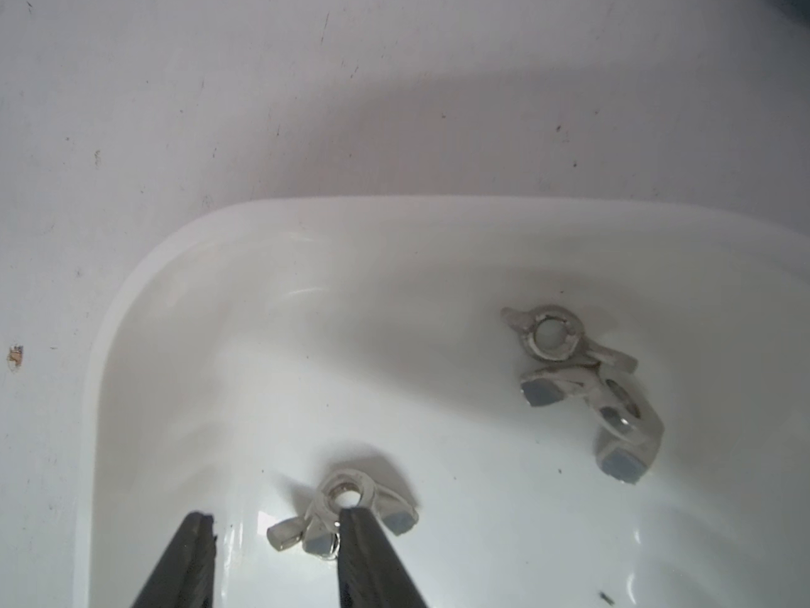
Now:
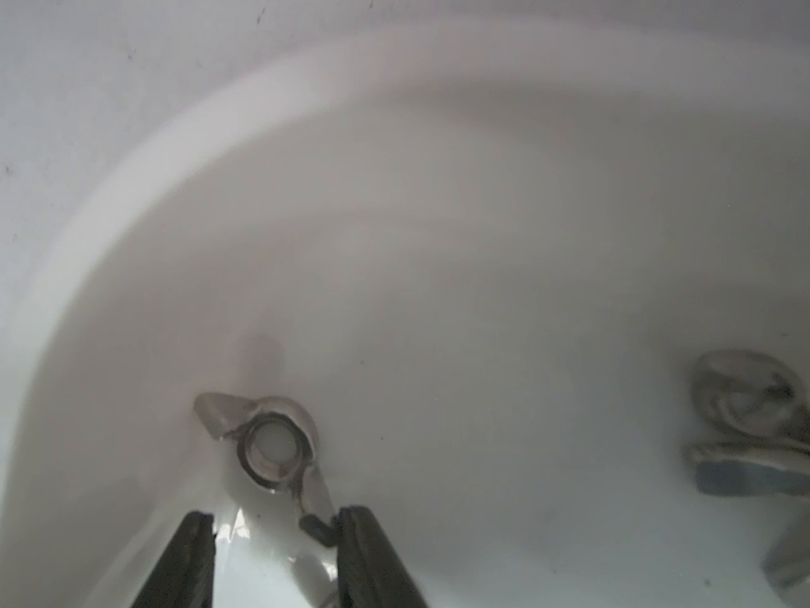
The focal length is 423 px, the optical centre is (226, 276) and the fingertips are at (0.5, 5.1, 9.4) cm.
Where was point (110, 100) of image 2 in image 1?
[133, 219]
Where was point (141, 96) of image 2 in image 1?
[152, 213]
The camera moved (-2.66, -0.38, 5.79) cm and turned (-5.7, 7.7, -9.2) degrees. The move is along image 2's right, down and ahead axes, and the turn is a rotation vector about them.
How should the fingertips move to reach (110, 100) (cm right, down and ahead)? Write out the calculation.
Same point in image 1: (133, 219)
Lens distortion: small, but non-square pixels can throw off triangulation
Depth ≈ 11.2 cm
Right of the camera ≈ -3.1 cm
Down from the camera ≈ -4.4 cm
From the fingertips = (right, down, depth) − fingertips = (-3.1, -4.4, 11.2) − (0.5, 5.1, 9.4) = (-3.6, -9.5, 1.8) cm
Would the fingertips close on that exact spot? no
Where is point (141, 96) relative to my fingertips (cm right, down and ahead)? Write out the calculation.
Same point in image 1: (152, 213)
Lens distortion: small
With the camera's turn undone = (152, 213) rotated by (5.7, -7.7, 9.2) degrees = (105, 150)
Shift in y = 150 − 96 = 54 px
Pixels from centre = 150 − 276 = -126 px
Depth = (focal length × move down − pixels from centre × move ahead) ÷ shift = (423 × (-0.38) − (-126) × 5.79) ÷ 54 = (-160.74 − (-729.54)) ÷ 54 = 568.8 ÷ 54 = 10.5 cm
Right of the camera ≈ -2.1 cm
Down from the camera ≈ -4.2 cm
From the fingertips = (right, down, depth) − fingertips = (-2.1, -4.2, 10.5) − (0.5, 5.1, 9.4) = (-2.6, -9.3, 1.1) cm
Would the fingertips close on that exact spot? no
